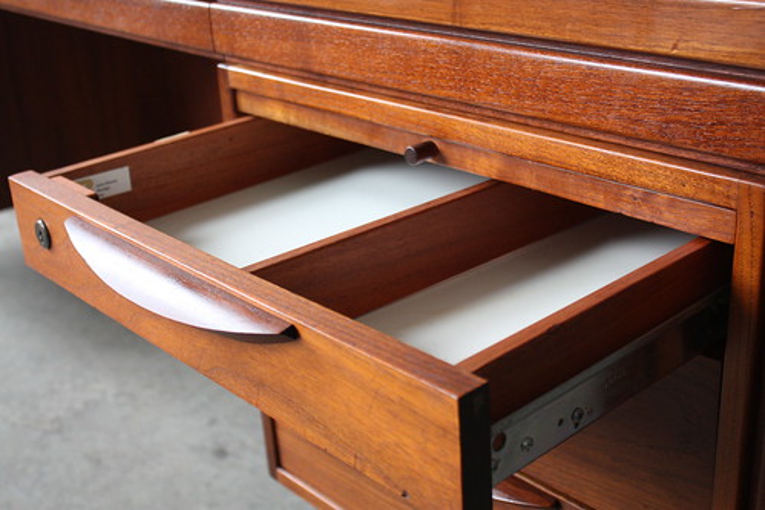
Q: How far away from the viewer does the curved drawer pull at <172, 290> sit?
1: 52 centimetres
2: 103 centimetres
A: 2
